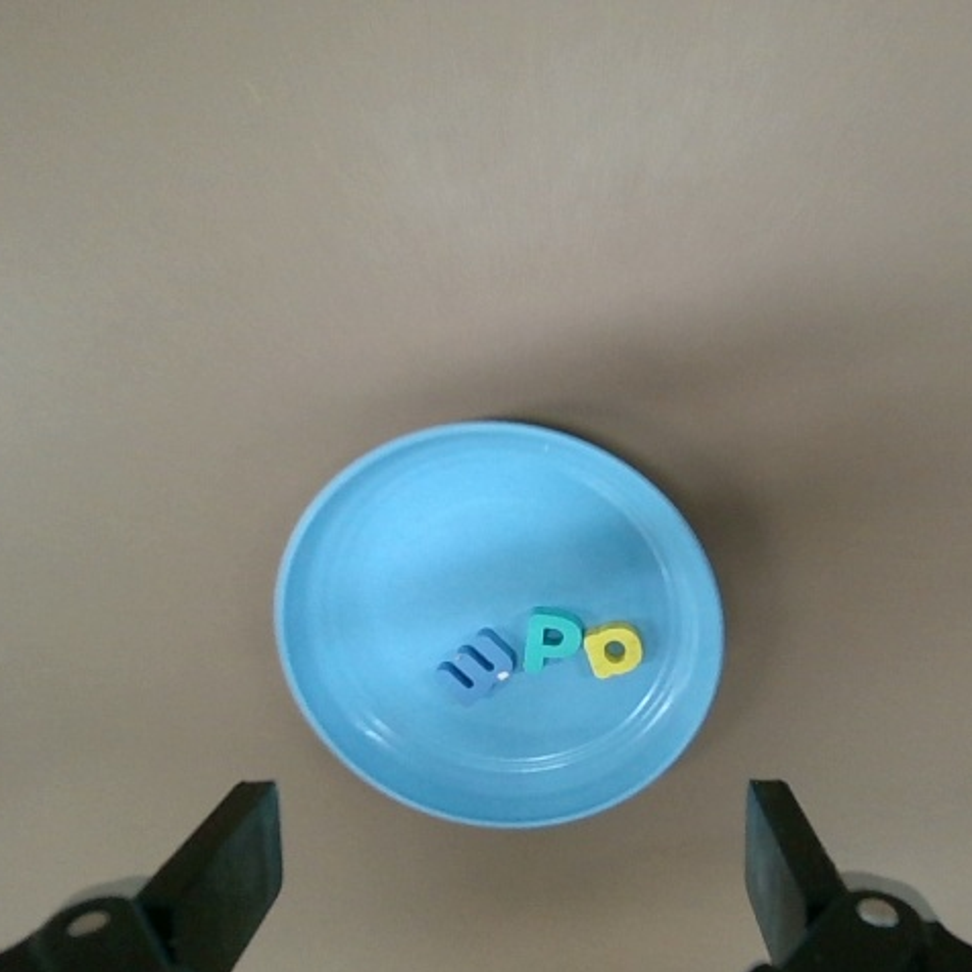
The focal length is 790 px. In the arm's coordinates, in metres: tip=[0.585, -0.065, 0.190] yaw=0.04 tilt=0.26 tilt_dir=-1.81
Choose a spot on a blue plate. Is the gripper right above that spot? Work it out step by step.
Blue plate: at (466, 525)
Going straight down, the gripper lands at: (572, 496)
Error right in the image ≈ -0.048 m
Error up in the image ≈ -0.014 m
Image right, in the arm's axes = (cos(yaw), sin(yaw)) = (cos(0.04), sin(0.04)) = (0.999, 0.040)
Image up, in the arm's axes = (-sin(yaw), cos(yaw)) = (-0.040, 0.999)
Move = error right × image right + error up × image up = -0.048 × (0.999, 0.040) + (-0.014) × (-0.040, 0.999) = (-0.047, -0.016) m
New position = tip + move = (0.585, -0.065) + (-0.047, -0.016) = (0.538, -0.081) m
Distance to move = √((-0.047)² + (-0.016)²) = 0.050 m
Lined up (within 0.02 m)? 0.050 ≥ 0.02, so no
